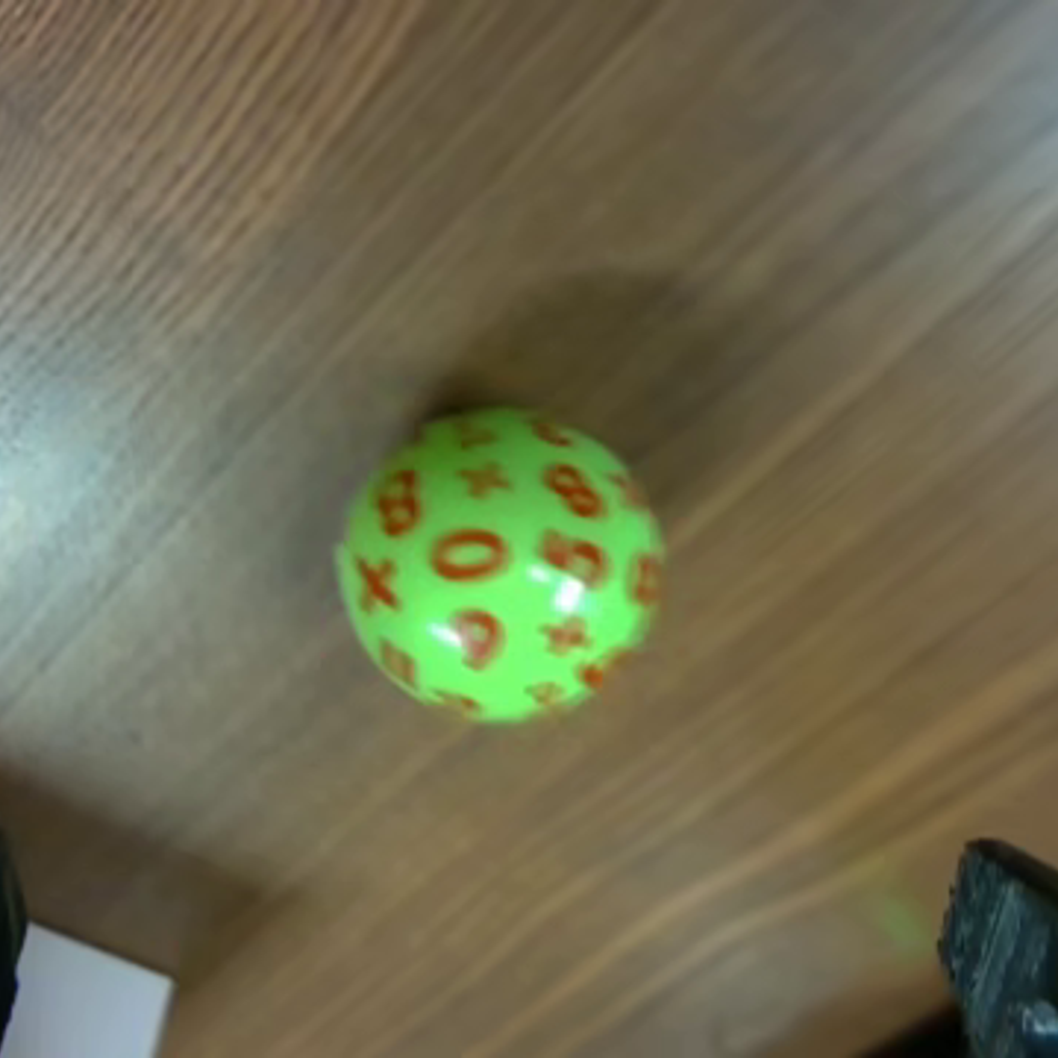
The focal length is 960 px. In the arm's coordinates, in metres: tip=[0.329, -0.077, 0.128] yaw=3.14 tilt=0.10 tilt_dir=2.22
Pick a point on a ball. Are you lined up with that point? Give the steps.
Ball: pixel (504, 545)
Where the gripper would land: (470, 460)
Offset right in the image ~ 0.006 m
Offset up in the image ~ -0.010 m
Image right, in the arm's axes = (cos(yaw), sin(yaw)) = (cos(3.14), sin(3.14)) = (-1.000, 0.002)
Image up, in the arm's axes = (-sin(yaw), cos(yaw)) = (-0.002, -1.000)
Move = offset right * image right + offset up * image up = 0.006 * (-1.000, 0.002) + (-0.010) * (-0.002, -1.000) = (-0.006, 0.010) m
New position = tip + move = (0.329, -0.077) + (-0.006, 0.010) = (0.323, -0.067) m
Distance to move = sqrt((-0.006)**2 + 0.010**2) = 0.012 m
Lined up (within 0.02 m)? 0.012 < 0.02, so yes
